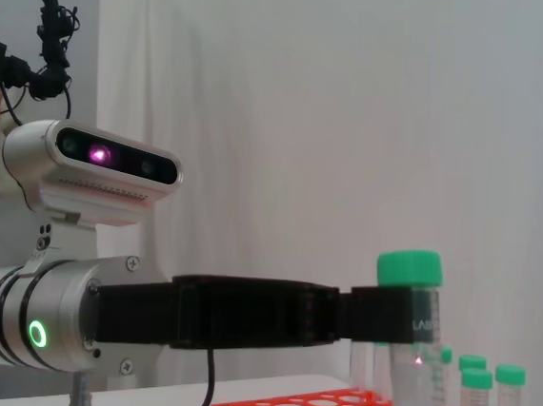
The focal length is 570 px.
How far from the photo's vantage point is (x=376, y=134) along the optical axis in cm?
77.9

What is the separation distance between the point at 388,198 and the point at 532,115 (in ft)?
0.706

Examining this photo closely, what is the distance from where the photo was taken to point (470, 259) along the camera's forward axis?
0.643m

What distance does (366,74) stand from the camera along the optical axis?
0.803 m

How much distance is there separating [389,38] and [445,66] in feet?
0.366

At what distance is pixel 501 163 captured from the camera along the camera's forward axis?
24.31 inches

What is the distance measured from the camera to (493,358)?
0.617 metres

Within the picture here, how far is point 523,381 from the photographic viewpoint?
1.368ft

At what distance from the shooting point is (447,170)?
2.220ft

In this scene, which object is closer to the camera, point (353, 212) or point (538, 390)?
point (538, 390)

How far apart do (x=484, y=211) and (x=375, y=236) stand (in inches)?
6.62

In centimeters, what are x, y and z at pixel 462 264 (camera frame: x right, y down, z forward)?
(21.6, 7.0, 65.2)

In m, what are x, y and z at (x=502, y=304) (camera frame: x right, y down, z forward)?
(0.244, 0.108, 0.610)

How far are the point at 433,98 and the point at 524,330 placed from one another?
287 mm

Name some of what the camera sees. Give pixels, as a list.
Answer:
- tube [413, 383]

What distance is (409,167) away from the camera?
2.381 ft
